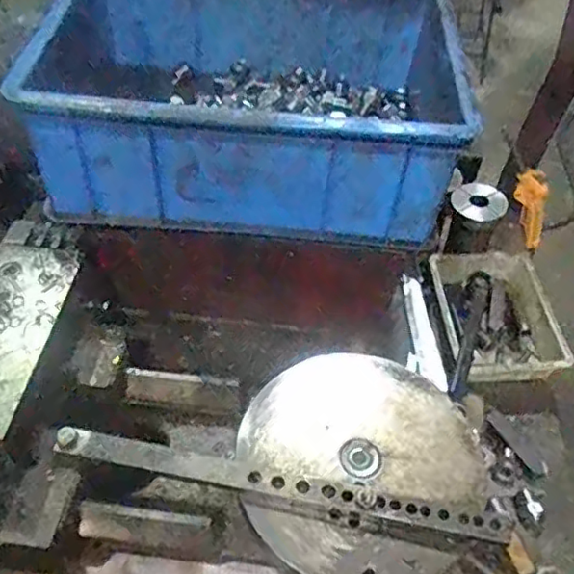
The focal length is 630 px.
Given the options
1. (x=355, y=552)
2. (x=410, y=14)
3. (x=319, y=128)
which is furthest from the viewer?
(x=410, y=14)

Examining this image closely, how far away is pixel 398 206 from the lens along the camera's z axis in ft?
1.97

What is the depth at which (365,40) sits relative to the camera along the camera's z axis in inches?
30.46

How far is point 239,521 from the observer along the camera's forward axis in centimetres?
47.4

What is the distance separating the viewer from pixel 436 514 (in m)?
0.46

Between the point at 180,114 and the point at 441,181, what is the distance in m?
0.24

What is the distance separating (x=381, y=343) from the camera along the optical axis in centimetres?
76.7

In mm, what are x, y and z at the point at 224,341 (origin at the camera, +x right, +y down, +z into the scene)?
(-73, 64, 740)

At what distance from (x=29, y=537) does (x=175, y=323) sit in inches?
11.81

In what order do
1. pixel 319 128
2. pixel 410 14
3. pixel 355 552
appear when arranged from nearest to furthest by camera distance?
pixel 355 552 → pixel 319 128 → pixel 410 14

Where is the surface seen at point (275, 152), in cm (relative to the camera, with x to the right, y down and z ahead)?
(-1.0, -11.8, 55.2)

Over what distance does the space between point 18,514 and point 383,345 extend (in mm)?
451

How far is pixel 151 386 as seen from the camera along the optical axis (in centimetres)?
55.2

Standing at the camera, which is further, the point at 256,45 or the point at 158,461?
the point at 256,45

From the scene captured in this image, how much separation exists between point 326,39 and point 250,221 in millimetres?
293

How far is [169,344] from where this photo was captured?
0.72 metres

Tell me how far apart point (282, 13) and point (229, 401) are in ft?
1.60

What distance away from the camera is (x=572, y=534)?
1.38 meters

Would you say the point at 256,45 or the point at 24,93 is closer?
the point at 24,93

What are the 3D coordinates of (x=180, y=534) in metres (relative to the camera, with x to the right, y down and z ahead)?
(-0.080, 0.185, 0.471)

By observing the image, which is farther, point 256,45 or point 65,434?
point 256,45

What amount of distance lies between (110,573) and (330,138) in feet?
1.35

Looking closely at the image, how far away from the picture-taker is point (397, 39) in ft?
2.52
